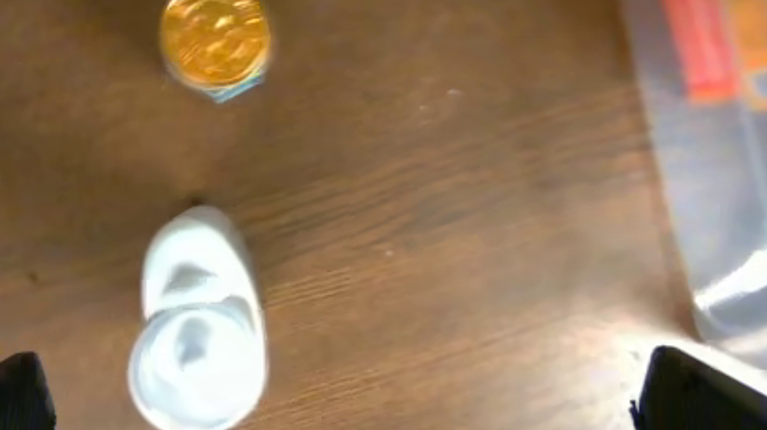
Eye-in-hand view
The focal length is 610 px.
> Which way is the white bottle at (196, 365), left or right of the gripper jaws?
left
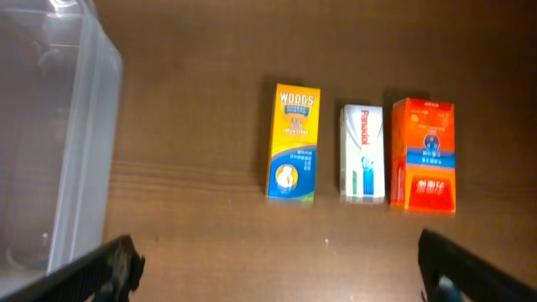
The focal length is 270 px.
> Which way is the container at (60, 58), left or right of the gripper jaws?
left
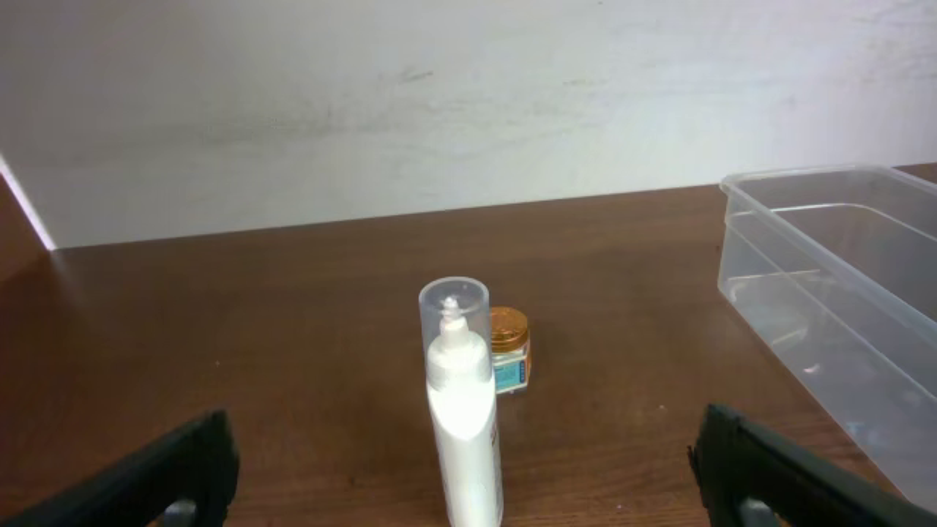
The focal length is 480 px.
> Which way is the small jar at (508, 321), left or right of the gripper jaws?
right
